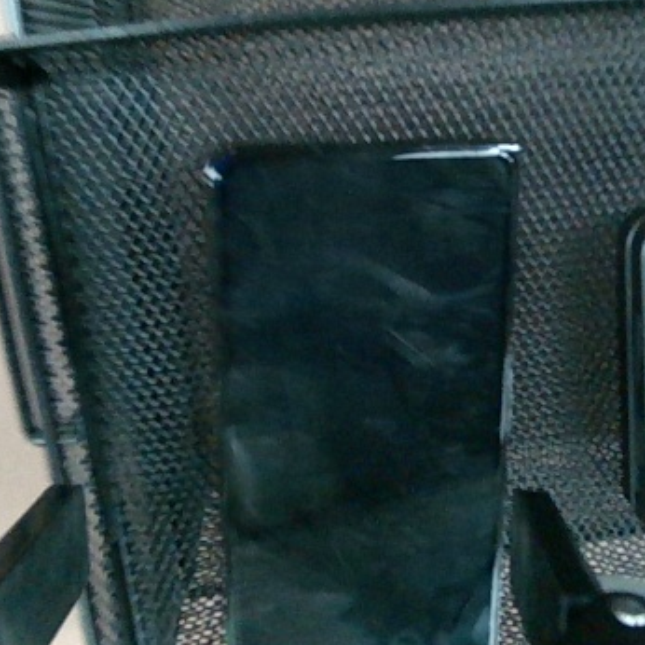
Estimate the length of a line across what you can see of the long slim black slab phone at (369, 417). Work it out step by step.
Actual size ≈ 6.9 cm
Opposite edges: (217, 417), (500, 417)
Size in the image = 500 - 217 = 283 px
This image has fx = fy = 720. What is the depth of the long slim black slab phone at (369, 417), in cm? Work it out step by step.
Distance = focal length * actual size / size in the image = 720 * 6.9 / 283 = 17.6 cm
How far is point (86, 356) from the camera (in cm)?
18.4
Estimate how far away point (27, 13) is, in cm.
16.3
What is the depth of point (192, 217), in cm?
22.5
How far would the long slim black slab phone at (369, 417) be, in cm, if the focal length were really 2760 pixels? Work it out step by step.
Distance = focal length * actual size / size in the image = 2760 * 6.9 / 283 = 67.3 cm
